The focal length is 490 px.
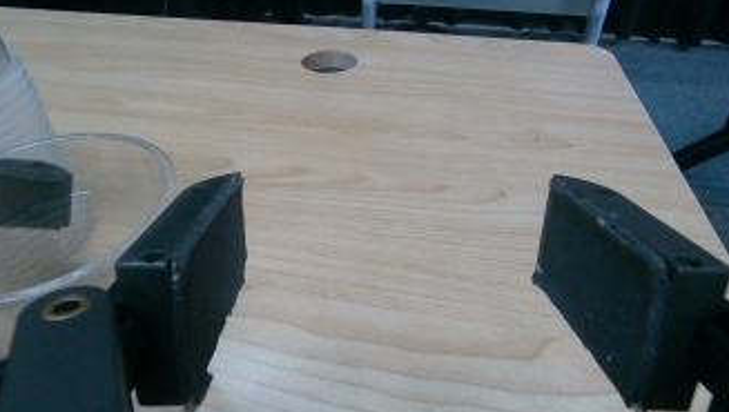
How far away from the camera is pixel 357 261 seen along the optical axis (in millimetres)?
239

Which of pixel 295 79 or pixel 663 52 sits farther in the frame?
pixel 663 52

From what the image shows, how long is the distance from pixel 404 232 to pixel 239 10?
1.93 m

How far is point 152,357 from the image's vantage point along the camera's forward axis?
2.86 inches

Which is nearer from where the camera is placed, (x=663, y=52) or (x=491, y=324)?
(x=491, y=324)

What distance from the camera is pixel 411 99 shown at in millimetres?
371

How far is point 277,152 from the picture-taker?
312 millimetres

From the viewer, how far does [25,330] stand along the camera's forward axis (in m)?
0.06

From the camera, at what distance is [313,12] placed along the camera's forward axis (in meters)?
2.24

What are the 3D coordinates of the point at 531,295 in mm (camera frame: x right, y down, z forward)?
(76, 40, 225)

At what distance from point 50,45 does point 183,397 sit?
0.51 metres

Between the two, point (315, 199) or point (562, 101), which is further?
point (562, 101)

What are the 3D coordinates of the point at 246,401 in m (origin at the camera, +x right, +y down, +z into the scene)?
(-0.045, 0.074, 0.183)

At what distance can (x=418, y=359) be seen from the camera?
19.9 cm

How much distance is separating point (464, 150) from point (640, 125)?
0.13m

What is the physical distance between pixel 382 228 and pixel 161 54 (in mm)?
307

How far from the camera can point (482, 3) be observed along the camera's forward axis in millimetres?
1601

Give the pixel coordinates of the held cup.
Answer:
(30, 221)
